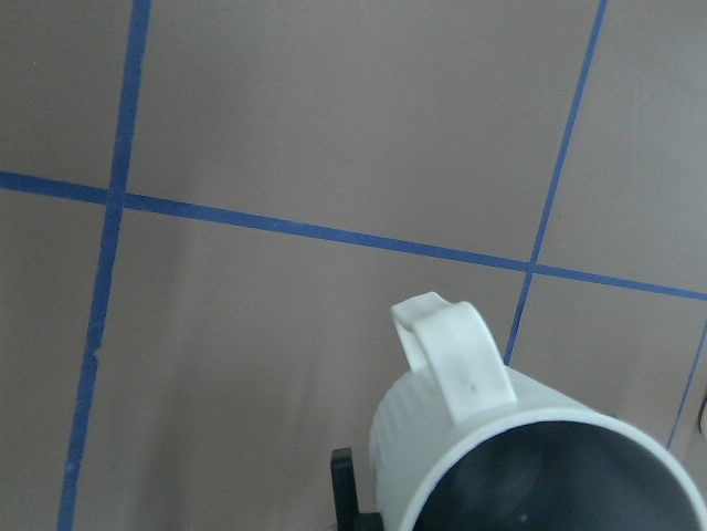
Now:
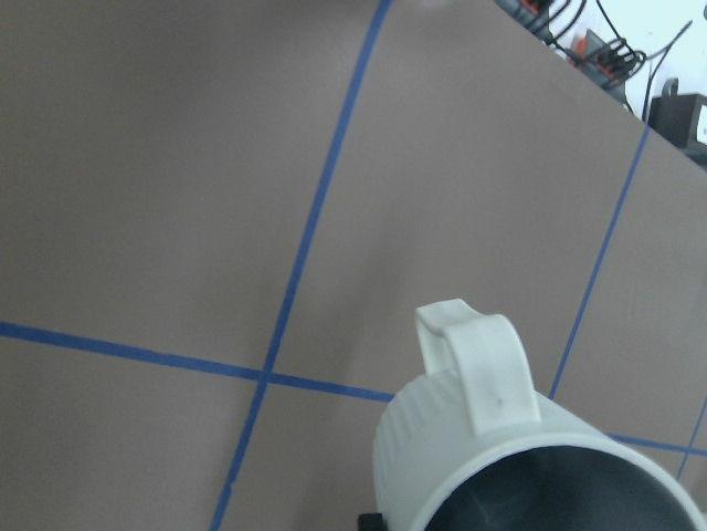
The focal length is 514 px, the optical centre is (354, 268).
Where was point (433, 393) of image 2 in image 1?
moved
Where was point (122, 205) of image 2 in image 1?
out of view
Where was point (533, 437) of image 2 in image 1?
moved
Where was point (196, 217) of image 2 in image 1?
out of view
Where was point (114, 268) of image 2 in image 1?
out of view
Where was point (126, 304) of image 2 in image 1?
out of view
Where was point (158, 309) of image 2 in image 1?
out of view
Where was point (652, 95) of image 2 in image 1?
out of view
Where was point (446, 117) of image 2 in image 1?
out of view
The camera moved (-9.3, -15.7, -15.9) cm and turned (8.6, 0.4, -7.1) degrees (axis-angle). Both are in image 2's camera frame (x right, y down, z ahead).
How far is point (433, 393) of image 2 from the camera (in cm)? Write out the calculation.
In image 1: it moved, so can't triangulate
Estimated depth: about 23.0 cm
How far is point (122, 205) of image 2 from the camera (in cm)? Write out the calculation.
In image 1: out of view, so can't triangulate
Estimated depth: about 38.7 cm
